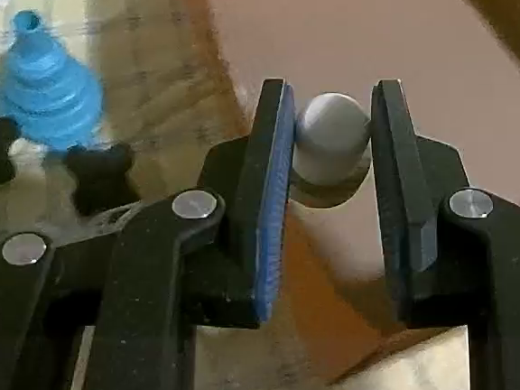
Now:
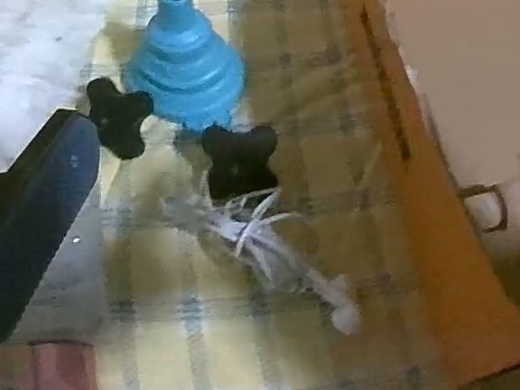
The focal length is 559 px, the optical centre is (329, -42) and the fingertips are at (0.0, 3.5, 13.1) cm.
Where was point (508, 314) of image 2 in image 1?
[347, 313]
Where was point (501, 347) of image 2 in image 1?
[352, 343]
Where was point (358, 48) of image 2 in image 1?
[208, 63]
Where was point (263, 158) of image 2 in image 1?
[122, 174]
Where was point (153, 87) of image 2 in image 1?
[18, 112]
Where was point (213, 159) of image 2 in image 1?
[77, 178]
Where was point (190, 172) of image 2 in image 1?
[57, 192]
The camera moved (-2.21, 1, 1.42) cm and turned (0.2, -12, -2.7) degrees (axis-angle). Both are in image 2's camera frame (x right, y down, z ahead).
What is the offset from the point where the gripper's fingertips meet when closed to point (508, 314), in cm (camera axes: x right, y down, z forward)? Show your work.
Match in image 1: (347, 313)
Lens distortion: too large to triangulate
Depth by eye ~ 13.5 cm
Right of the camera ~ 5.3 cm
Down from the camera ~ 10.6 cm
Offset = (right, down, depth) - fingertips = (5.3, 10.6, 13.5) - (0.0, 3.5, 13.1) = (5.3, 7.1, 0.4) cm
Is that point where the fingertips would close? no
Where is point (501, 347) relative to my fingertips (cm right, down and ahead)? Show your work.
Match in image 1: (352, 343)
Lens distortion: too large to triangulate
Depth by eye ~ 14.1 cm
Right of the camera ~ 5.5 cm
Down from the camera ~ 12.5 cm
Offset = (right, down, depth) - fingertips = (5.5, 12.5, 14.1) - (0.0, 3.5, 13.1) = (5.5, 9.0, 1.0) cm
Is that point where the fingertips would close? no
